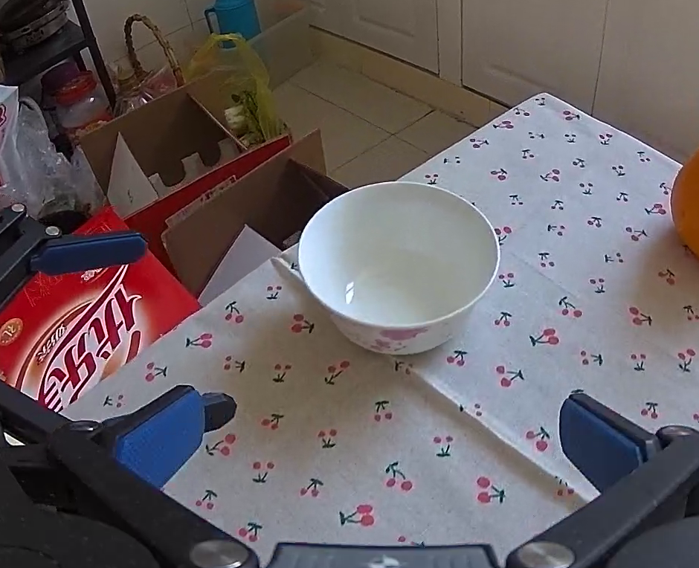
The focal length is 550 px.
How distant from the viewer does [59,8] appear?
1158 mm

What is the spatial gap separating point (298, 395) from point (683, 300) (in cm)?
25.3

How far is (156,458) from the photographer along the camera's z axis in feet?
0.35

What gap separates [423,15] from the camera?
50.35 inches

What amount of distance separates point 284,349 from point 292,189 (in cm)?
54.5

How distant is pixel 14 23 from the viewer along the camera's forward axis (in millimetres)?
1100

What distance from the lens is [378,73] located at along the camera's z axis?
1.56 m

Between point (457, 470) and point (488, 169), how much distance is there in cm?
24.2

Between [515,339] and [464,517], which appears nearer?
[464,517]

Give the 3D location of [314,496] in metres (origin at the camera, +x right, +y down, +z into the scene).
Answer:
(-0.019, 0.109, 0.271)

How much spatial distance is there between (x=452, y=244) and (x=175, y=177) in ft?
2.98

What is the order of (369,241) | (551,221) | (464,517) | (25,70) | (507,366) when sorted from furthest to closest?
1. (25,70)
2. (551,221)
3. (369,241)
4. (507,366)
5. (464,517)

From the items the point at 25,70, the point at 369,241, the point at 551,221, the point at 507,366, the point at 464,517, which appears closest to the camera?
the point at 464,517

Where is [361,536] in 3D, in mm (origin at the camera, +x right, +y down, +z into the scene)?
(5, 125, 256)

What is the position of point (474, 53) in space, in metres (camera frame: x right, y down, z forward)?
(0.297, -0.554, 1.233)

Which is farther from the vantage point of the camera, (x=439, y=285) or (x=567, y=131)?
(x=567, y=131)

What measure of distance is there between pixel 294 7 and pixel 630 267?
1.62 meters

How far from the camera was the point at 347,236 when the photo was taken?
0.34 metres

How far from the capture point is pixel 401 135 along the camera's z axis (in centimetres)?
140.1

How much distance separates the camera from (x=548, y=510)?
250mm

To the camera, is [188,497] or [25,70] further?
[25,70]

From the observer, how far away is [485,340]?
32.0 cm

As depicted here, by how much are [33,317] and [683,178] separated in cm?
65.0
